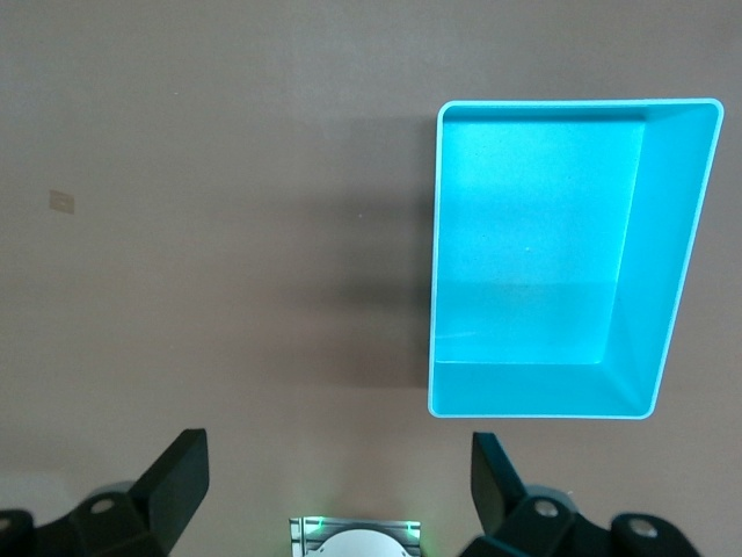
The turquoise bin at pixel [676, 255] is the target. How far do I shift sideways and vertically to align? Answer in a sentence. -> Move the gripper 0.304 metres to the right and 0.052 metres up.
The turquoise bin at pixel [676, 255]: how far in front of the fingers, along the direction the hand points? Tell me briefly. -> 0.269 metres.
